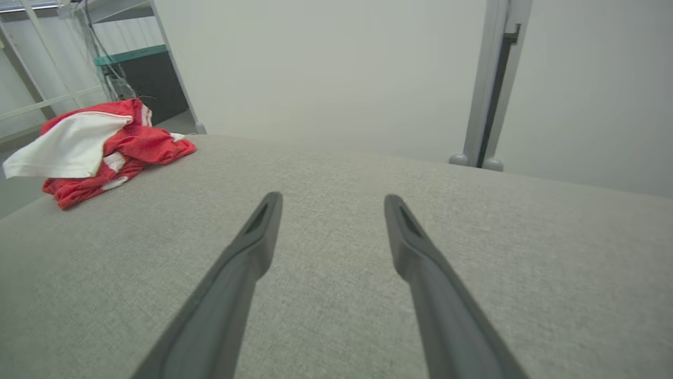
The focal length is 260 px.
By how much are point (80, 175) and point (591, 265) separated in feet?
1.799

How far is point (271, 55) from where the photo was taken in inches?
27.00

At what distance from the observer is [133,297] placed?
19.2cm

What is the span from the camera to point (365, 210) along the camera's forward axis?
0.249m

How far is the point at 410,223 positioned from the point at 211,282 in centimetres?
6.4

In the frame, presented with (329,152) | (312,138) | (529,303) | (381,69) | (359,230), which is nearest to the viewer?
(529,303)

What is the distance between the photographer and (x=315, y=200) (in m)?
0.271

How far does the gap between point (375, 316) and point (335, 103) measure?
588 millimetres

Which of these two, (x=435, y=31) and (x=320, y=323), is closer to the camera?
(x=320, y=323)

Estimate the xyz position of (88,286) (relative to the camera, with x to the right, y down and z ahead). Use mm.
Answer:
(-208, 85, 207)

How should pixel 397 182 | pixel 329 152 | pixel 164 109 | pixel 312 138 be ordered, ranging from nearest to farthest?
pixel 397 182 < pixel 329 152 < pixel 312 138 < pixel 164 109

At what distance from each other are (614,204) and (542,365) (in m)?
0.203

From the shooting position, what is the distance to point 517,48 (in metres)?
0.435

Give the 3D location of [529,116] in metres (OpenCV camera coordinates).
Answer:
(0.367, -0.132, 0.476)

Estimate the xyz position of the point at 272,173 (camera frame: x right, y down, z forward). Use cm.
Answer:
(-8.2, -1.6, 33.4)

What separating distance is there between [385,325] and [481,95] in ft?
1.659

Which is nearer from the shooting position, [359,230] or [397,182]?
[359,230]

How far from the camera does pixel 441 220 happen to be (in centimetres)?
22.7

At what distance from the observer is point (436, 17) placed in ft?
1.538

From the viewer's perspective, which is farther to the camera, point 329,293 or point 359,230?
point 359,230

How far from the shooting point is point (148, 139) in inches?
14.90

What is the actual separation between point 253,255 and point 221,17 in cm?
84.4

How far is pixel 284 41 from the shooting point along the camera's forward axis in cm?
64.4
